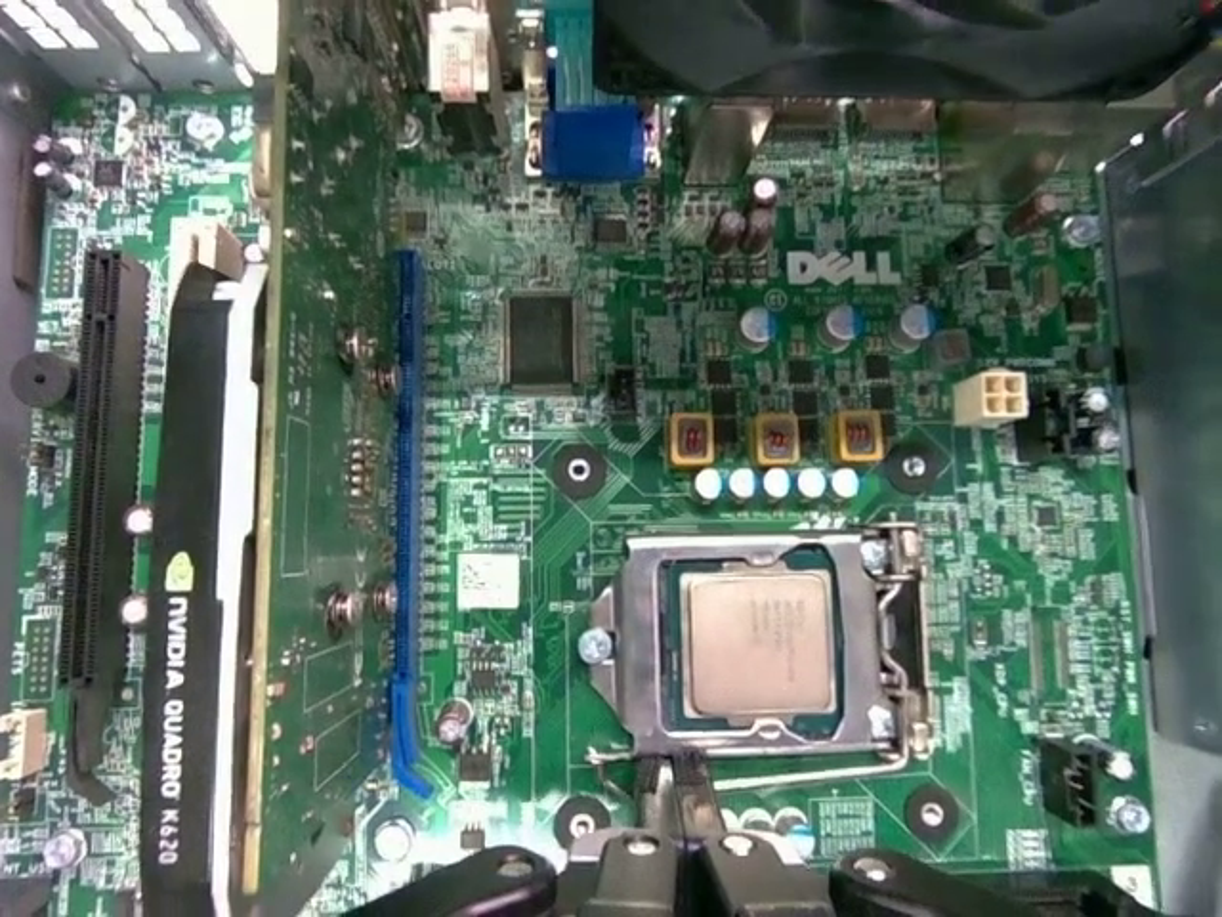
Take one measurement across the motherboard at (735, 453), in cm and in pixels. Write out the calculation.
Actual span ≈ 23.5 cm
Edge pixels: (32, 459), (1120, 451)
Apparent span = √((1120 − 32)² + (459 − 451)²) = 1088 px
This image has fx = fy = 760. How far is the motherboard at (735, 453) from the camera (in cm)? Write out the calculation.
Distance = focal length × actual span ÷ apparent span = 760 × 23.5 ÷ 1088 = 16.4 cm
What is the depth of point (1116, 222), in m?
0.184
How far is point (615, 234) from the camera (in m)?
0.172
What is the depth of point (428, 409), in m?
0.167
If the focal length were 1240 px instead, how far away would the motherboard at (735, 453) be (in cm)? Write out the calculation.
Distance = focal length × actual span ÷ apparent span = 1240 × 23.5 ÷ 1088 = 26.8 cm
